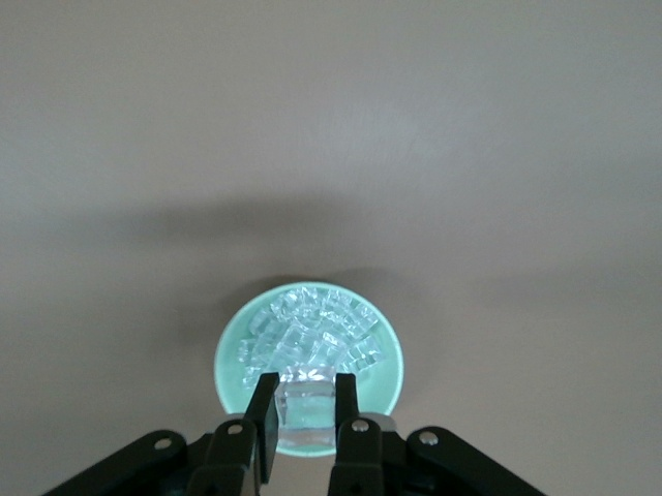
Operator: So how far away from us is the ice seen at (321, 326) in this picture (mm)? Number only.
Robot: 308
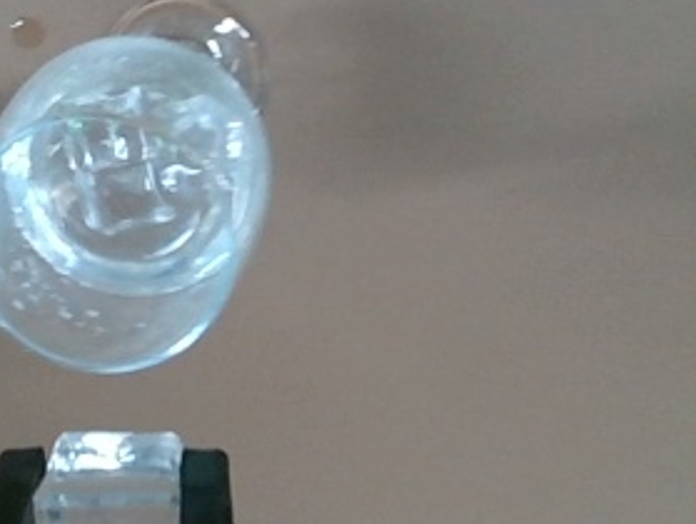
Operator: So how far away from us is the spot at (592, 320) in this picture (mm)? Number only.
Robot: 449
